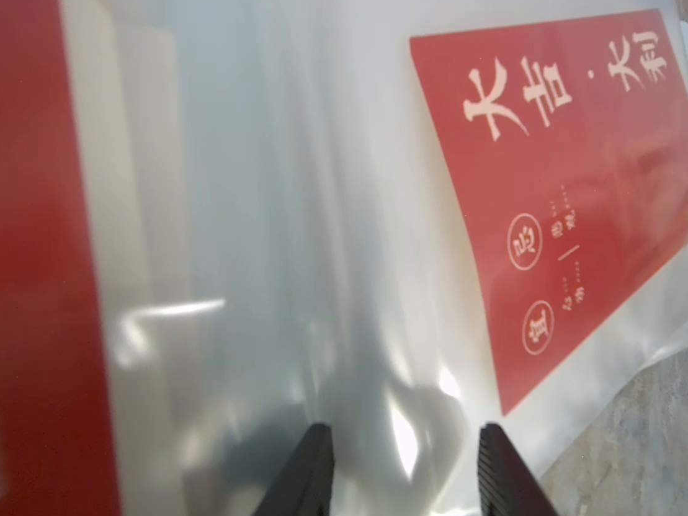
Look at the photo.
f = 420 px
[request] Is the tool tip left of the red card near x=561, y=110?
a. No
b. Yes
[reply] b. Yes
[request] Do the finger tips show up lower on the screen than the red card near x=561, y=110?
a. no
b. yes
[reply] b. yes
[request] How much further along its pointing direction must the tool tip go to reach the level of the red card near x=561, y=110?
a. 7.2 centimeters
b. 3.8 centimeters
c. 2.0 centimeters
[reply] a. 7.2 centimeters
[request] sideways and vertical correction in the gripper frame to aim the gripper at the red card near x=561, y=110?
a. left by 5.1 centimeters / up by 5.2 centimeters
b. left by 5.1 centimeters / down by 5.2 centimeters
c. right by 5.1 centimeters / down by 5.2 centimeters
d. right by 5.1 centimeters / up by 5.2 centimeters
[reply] d. right by 5.1 centimeters / up by 5.2 centimeters
